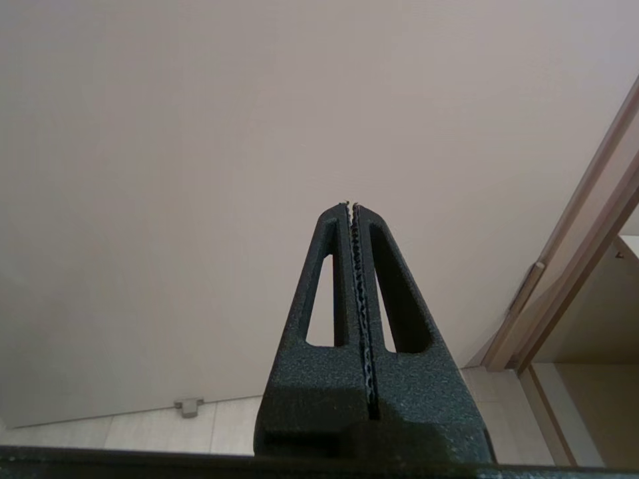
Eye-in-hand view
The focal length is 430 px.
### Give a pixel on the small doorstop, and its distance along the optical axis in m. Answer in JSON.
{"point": [188, 406], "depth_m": 0.706}

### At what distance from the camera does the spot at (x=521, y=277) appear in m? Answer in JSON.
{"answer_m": 0.669}

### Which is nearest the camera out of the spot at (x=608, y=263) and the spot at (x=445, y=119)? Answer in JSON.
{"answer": "spot at (x=445, y=119)"}

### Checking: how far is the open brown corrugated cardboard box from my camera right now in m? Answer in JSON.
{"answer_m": null}

